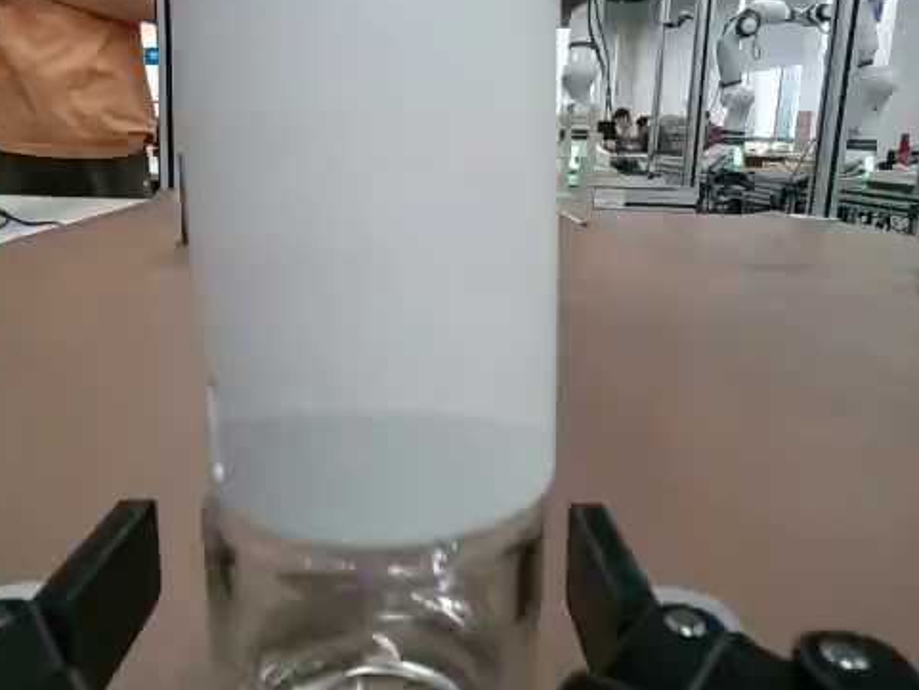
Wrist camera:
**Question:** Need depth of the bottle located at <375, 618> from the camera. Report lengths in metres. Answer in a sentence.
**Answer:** That's 0.111 m.

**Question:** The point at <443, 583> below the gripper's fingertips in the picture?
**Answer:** Yes.

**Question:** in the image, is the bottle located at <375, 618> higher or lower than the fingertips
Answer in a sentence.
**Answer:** The bottle located at <375, 618> is lower in the image.

